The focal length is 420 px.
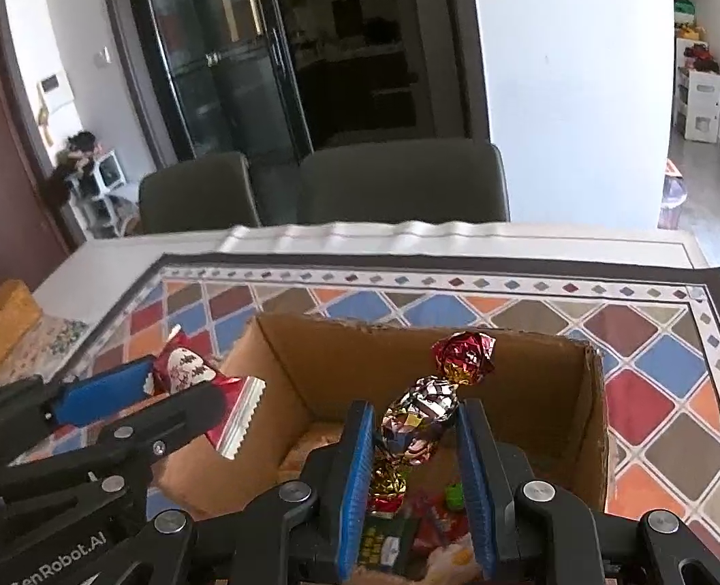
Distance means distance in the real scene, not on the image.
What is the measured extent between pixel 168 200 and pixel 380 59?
2.64 metres

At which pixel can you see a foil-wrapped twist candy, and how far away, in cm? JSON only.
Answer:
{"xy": [423, 415], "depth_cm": 11.2}

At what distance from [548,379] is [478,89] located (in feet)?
3.81

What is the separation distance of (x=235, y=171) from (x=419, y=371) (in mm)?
763

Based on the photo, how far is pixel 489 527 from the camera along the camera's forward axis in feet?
0.23

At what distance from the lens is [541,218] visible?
1.35m

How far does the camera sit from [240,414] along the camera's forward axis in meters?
0.16

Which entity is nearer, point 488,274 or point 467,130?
point 488,274

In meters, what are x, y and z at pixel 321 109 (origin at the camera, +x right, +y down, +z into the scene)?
(-0.362, -1.548, 3.328)

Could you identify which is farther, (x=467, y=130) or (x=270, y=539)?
(x=467, y=130)

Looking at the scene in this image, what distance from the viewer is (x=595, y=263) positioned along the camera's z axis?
48.5cm

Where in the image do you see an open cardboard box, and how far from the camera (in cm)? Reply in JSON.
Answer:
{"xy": [517, 374], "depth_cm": 24.3}

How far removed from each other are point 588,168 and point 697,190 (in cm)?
144.0

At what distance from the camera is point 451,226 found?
62.9 centimetres

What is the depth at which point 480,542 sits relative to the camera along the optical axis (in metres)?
0.07

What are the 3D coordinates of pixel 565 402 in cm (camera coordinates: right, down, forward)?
(13.2, 7.2, 24.4)

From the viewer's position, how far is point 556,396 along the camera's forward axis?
0.24m

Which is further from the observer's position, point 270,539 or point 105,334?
point 105,334

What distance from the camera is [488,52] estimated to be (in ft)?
3.48
